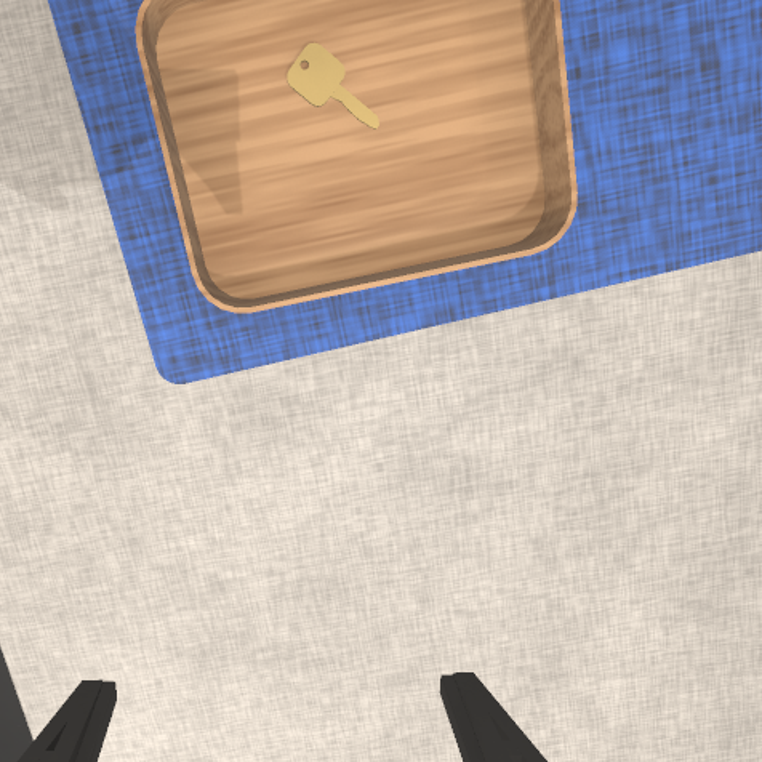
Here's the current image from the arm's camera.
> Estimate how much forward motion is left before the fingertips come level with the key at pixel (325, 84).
The key at pixel (325, 84) is 22.1cm ahead.
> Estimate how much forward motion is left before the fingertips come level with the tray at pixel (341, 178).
The tray at pixel (341, 178) is 22.4cm ahead.
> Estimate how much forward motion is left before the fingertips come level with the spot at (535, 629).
The spot at (535, 629) is 22.2cm ahead.
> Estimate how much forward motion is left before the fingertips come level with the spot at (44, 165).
The spot at (44, 165) is 23.0cm ahead.
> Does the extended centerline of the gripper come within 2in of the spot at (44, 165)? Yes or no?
No
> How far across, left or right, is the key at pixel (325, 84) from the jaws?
Roughly 2.3cm right for the key at pixel (325, 84).
